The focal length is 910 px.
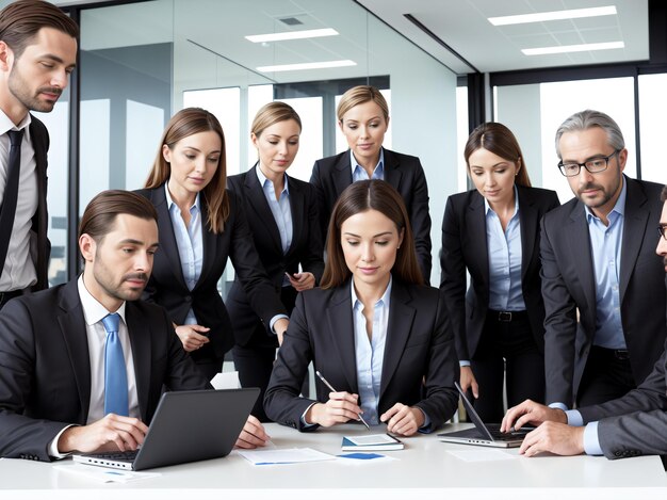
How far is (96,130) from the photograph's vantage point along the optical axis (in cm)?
611

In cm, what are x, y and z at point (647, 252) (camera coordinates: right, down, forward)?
(107, 1, 309)

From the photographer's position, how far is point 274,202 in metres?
3.96

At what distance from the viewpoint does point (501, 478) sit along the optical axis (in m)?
1.99

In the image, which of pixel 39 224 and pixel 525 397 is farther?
pixel 525 397

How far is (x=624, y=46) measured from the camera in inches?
351

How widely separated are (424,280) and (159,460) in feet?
5.02

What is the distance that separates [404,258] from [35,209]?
4.13 ft

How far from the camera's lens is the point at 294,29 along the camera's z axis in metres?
6.06

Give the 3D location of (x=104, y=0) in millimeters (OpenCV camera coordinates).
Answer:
(-1544, -1685, 6133)

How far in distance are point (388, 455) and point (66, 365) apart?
937 millimetres

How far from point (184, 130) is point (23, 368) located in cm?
124

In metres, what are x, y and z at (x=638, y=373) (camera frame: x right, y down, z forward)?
(1.04, 0.42, 3.08)

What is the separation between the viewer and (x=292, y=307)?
3.96m

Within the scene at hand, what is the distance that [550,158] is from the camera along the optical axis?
9938mm

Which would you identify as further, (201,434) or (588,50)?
(588,50)

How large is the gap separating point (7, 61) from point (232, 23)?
328cm

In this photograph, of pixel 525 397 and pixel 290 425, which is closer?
pixel 290 425

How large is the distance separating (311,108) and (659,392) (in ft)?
11.7

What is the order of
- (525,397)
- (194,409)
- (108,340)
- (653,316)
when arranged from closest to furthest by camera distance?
(194,409)
(108,340)
(653,316)
(525,397)

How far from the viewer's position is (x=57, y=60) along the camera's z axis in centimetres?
283

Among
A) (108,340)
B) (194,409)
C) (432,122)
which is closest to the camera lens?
(194,409)

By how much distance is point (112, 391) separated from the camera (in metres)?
2.60
